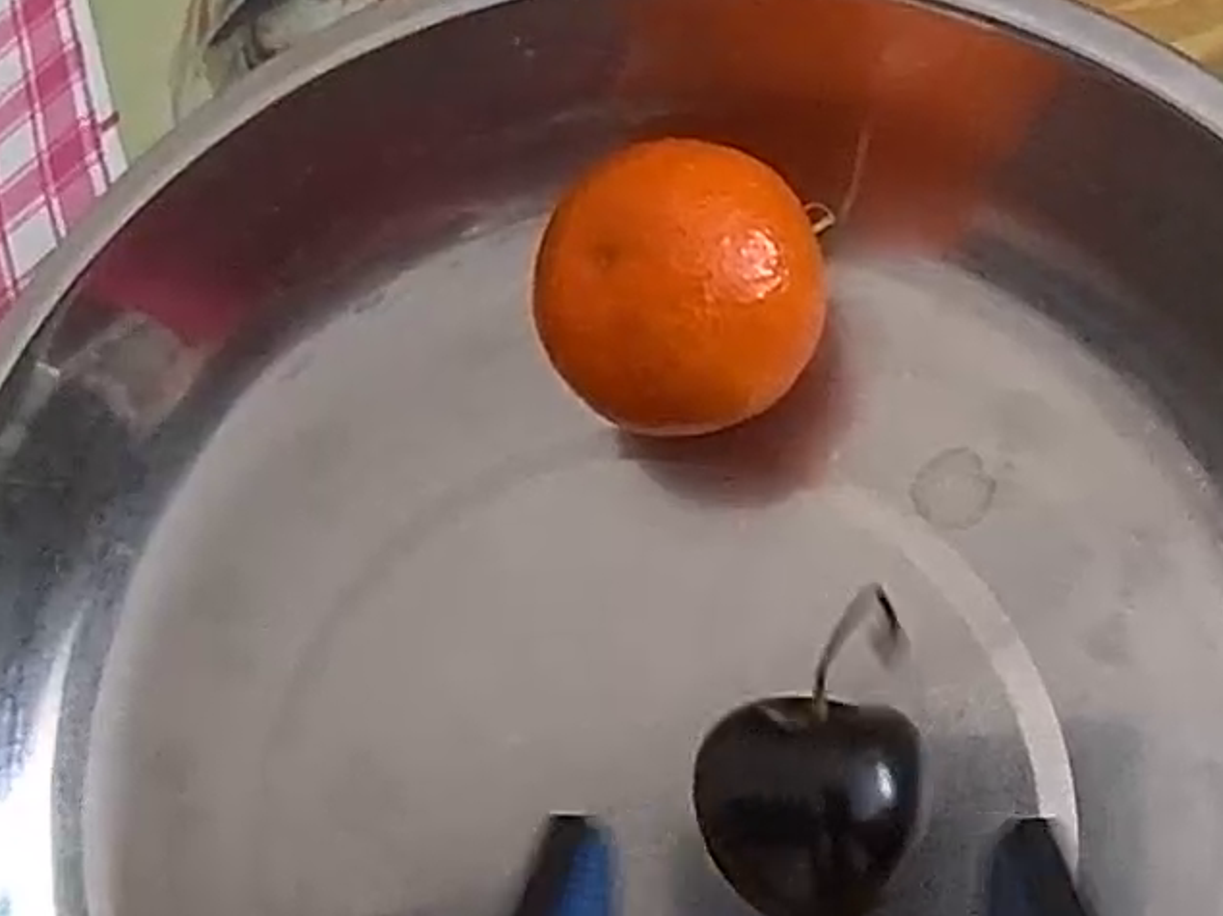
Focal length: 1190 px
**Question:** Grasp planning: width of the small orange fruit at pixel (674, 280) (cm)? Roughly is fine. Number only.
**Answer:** 4

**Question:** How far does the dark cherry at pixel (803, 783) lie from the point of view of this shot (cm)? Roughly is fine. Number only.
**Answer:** 12

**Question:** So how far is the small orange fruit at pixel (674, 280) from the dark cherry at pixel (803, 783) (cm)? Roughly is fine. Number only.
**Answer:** 6

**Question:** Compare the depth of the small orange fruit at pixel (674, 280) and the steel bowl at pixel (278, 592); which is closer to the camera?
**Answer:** small orange fruit

